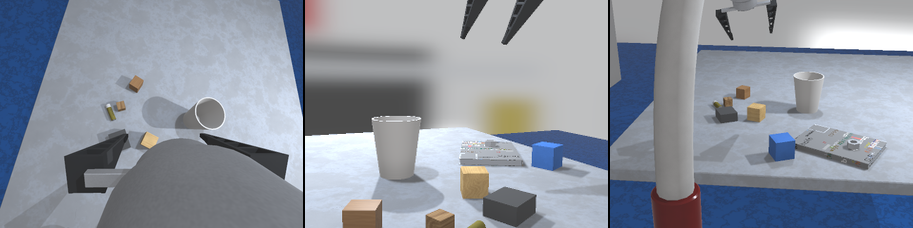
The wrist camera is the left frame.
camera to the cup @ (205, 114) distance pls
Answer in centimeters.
about 40.2 cm

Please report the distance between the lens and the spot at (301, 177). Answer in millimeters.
about 457 mm

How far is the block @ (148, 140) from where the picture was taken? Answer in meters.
about 0.352 m

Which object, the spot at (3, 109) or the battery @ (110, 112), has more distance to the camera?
the spot at (3, 109)

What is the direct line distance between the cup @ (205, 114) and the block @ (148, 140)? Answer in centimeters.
about 19.6 cm

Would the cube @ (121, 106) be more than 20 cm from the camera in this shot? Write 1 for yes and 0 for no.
1

